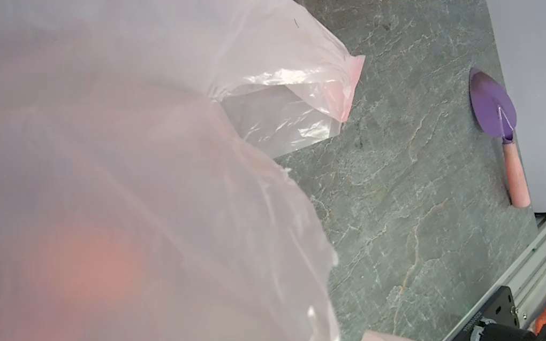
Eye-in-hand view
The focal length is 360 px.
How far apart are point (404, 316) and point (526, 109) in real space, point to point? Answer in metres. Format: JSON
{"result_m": 0.422}

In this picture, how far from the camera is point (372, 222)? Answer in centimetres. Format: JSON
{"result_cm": 37.0}

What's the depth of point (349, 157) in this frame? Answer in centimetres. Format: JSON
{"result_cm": 36.4}

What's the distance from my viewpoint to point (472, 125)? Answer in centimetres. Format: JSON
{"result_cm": 48.7}

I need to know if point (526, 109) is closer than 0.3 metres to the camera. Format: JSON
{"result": false}

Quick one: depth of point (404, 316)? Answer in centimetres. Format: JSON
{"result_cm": 37.9}

